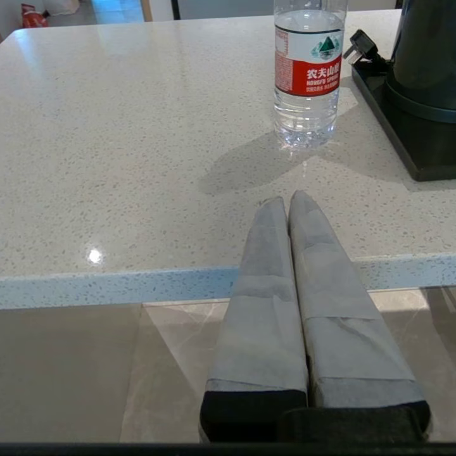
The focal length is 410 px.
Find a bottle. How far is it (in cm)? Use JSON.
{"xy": [308, 19], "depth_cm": 34.7}
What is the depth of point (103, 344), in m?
0.984
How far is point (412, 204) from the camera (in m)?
0.368
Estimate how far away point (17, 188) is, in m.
0.410
